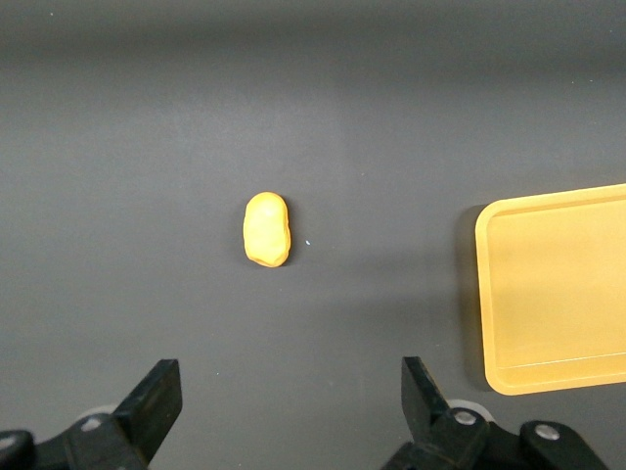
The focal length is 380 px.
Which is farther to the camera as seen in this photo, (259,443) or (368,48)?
(259,443)

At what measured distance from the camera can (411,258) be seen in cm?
50.4

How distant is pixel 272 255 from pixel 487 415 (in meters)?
0.381

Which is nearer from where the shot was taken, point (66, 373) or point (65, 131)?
point (65, 131)

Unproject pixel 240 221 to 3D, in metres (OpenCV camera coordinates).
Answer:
(-0.100, -0.023, 0.498)

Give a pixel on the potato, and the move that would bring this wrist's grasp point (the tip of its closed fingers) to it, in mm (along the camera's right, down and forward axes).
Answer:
(266,230), offset (-48, -72, 285)

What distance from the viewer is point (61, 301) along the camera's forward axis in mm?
511

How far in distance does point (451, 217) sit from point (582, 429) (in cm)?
36.1

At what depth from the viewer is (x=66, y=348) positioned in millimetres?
519

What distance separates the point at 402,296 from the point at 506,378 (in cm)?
17.8

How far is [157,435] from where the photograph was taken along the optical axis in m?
0.129

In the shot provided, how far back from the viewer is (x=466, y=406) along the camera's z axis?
531mm

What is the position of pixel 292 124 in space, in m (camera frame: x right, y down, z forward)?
(-0.029, -0.145, 0.482)

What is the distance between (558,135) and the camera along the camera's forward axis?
1.584ft

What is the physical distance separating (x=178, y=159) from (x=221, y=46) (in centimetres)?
15.0

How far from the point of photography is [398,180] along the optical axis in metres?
0.491

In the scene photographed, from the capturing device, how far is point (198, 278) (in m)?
0.507
